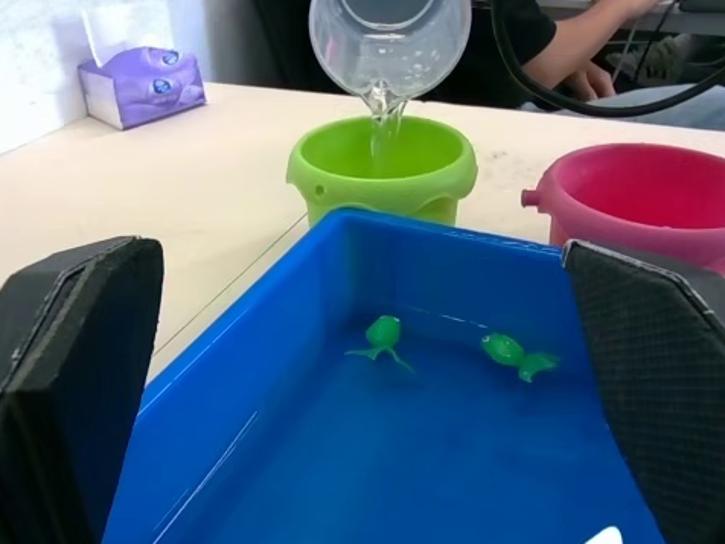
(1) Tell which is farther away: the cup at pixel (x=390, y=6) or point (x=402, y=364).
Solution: Farther: the cup at pixel (x=390, y=6)
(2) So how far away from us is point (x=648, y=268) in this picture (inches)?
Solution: 3.1 inches, roughly.
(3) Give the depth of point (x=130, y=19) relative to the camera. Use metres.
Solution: Maybe 0.805 metres.
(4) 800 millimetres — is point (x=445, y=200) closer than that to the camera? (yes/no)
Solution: yes
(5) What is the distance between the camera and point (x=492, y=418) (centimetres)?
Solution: Estimated at 29.5 centimetres.
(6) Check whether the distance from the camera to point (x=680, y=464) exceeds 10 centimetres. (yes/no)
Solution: no
